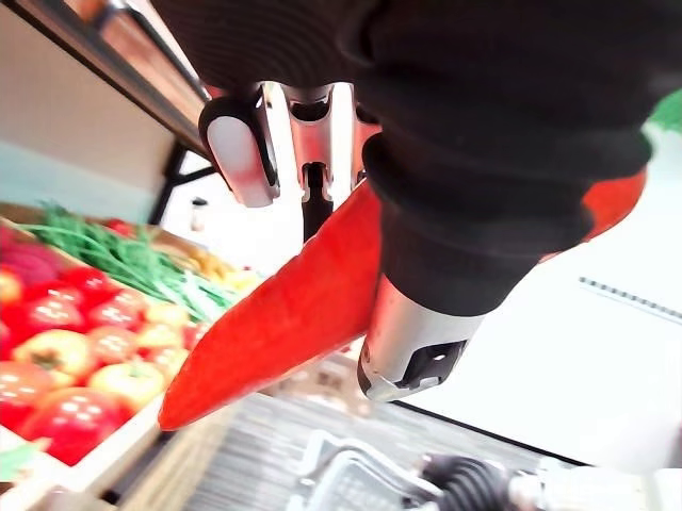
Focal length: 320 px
The spot at (293, 116) — depth, in inches?
Looks like 5.0in.
How far do you reckon the spot at (568, 349) is from the spot at (291, 267), in inches?
It comes to 73.8in.
how much further is the spot at (568, 349) than the orange carrot at (287, 309) from the cam
Report lengths in inches.
The gap is 58.2in.
What is the depth value of the spot at (333, 274), in inches?
It's 4.0in away.
